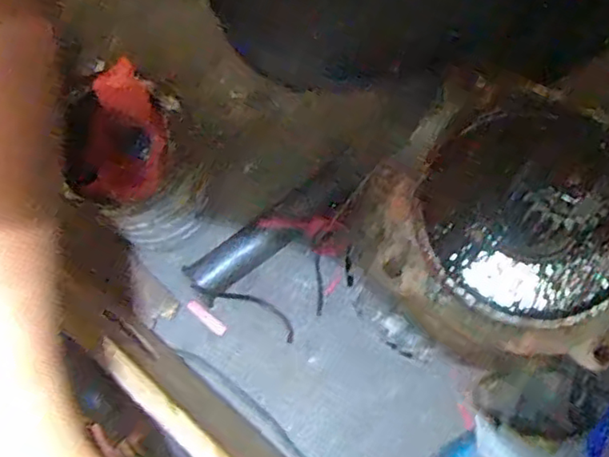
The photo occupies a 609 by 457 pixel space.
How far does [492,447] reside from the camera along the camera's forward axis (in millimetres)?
365

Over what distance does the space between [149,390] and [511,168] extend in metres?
0.273

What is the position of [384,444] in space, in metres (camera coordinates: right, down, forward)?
(0.079, 0.214, 0.607)

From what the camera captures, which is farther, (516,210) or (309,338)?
(309,338)

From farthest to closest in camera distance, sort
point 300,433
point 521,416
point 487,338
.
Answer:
point 300,433
point 521,416
point 487,338

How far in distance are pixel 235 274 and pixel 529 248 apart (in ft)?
1.149

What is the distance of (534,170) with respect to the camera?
13.84 inches

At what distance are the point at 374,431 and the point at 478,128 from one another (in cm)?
36.7

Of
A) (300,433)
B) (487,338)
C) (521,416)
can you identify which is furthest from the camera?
(300,433)

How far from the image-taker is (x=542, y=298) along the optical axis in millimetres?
337

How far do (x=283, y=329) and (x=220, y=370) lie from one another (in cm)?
7.8

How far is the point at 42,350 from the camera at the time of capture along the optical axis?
0.257 m

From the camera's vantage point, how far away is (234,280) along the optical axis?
63.2 centimetres

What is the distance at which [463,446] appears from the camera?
52.8 cm

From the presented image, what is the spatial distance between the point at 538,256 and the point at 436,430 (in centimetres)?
32.1

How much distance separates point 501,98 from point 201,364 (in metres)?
0.411

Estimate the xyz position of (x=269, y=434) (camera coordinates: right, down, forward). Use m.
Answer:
(-0.035, 0.207, 0.606)

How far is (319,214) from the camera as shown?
25.40 inches

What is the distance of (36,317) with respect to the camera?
25.6 cm

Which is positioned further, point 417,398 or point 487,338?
point 417,398

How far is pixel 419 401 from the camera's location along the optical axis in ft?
2.013

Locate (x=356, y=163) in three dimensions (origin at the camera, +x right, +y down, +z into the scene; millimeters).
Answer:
(55, -69, 646)
